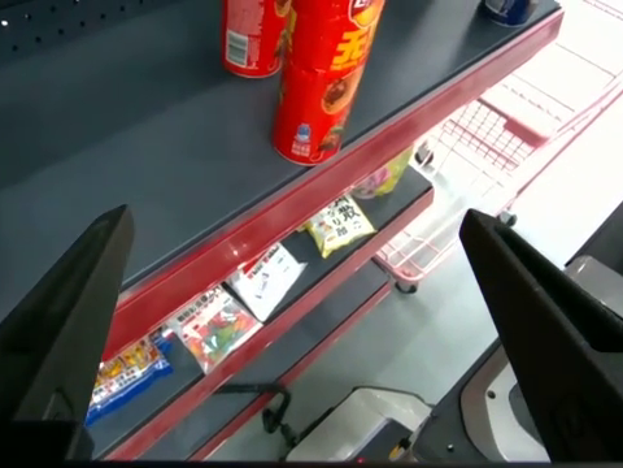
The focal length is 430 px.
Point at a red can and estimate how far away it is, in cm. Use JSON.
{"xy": [334, 25], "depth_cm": 28.1}
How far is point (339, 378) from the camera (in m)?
1.236
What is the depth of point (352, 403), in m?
1.001
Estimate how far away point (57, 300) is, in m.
0.088
